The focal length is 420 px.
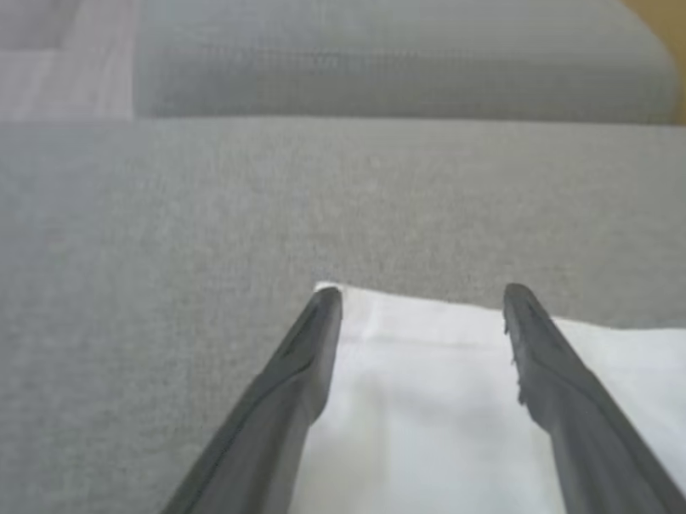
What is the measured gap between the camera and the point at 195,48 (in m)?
0.333

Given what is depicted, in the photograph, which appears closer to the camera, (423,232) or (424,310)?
(424,310)

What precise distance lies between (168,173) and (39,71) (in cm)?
89.9

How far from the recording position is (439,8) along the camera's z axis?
358 millimetres

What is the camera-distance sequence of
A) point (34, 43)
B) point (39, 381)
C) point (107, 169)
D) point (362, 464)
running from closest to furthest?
point (362, 464) → point (39, 381) → point (107, 169) → point (34, 43)

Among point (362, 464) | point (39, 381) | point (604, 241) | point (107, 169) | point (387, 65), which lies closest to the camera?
point (362, 464)

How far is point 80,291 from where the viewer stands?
143 millimetres

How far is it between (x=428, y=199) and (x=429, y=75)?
0.219 meters

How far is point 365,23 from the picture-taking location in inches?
13.48

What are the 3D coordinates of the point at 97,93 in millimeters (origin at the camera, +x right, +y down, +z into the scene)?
(-444, -301, 841)

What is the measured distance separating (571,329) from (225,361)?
0.112 meters

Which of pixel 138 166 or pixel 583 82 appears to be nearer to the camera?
pixel 138 166

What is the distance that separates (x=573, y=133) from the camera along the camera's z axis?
0.221m

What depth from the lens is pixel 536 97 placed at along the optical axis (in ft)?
1.209

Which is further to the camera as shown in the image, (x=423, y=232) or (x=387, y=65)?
(x=387, y=65)

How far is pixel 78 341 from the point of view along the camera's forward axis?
0.433 feet

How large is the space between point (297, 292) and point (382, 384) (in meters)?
0.044

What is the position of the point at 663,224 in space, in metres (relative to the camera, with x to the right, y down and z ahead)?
(0.148, -0.015, 0.168)

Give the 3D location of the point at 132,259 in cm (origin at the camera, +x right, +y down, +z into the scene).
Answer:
(-6.9, 0.1, 15.2)

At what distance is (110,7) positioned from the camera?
1044 mm

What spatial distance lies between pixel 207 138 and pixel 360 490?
164mm

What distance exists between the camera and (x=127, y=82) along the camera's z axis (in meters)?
0.863

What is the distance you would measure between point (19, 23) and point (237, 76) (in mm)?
943
